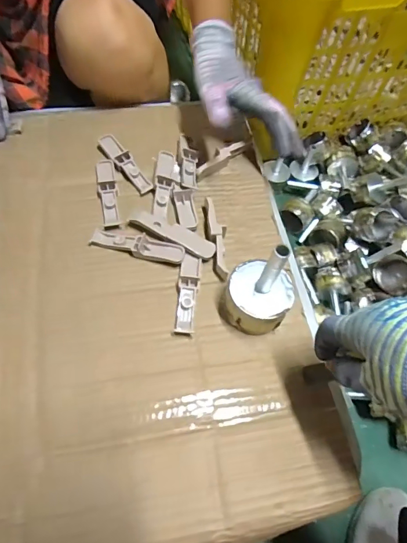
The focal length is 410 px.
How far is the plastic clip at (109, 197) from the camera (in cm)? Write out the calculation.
Opposite edges: (104, 159), (111, 227)
Real size ~ 7.8 cm
Size in pixels = sqrt((111 - 104)**2 + (227 - 159)**2) = 68 px
Distance = focal length * real size / size in pixels = 410 * 7.8 / 68 = 47.0 cm
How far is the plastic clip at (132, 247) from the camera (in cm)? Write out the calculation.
Opposite edges: (93, 233), (183, 257)
Real size ~ 9.8 cm
Size in pixels = sqrt((183 - 93)**2 + (257 - 233)**2) = 93 px
Distance = focal length * real size / size in pixels = 410 * 9.8 / 93 = 43.2 cm
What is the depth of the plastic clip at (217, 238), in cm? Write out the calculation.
Opposite edges: (211, 198), (217, 276)
Real size ~ 8.4 cm
Size in pixels = sqrt((217 - 211)**2 + (276 - 198)**2) = 78 px
Distance = focal length * real size / size in pixels = 410 * 8.4 / 78 = 44.2 cm
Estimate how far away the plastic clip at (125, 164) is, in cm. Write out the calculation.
Opposite edges: (102, 137), (151, 191)
Real size ~ 8.7 cm
Size in pixels = sqrt((151 - 102)**2 + (191 - 137)**2) = 73 px
Distance = focal length * real size / size in pixels = 410 * 8.7 / 73 = 48.9 cm
